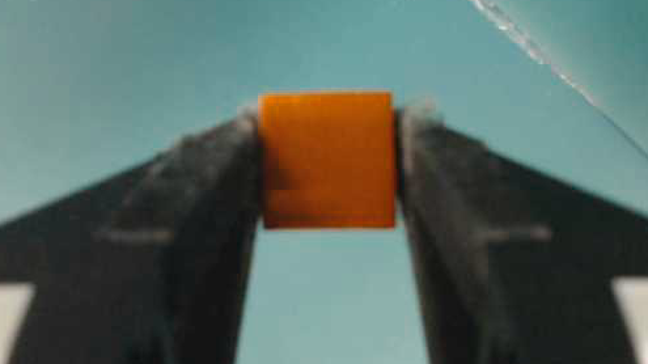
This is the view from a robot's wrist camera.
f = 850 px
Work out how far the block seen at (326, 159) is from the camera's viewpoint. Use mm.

Estimated at 141 millimetres.

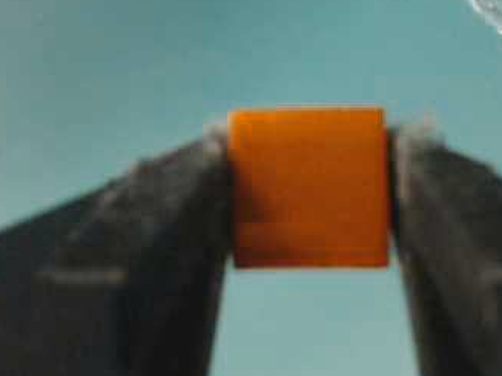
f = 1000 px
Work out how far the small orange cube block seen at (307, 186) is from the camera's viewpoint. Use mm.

Estimated at 138 millimetres.

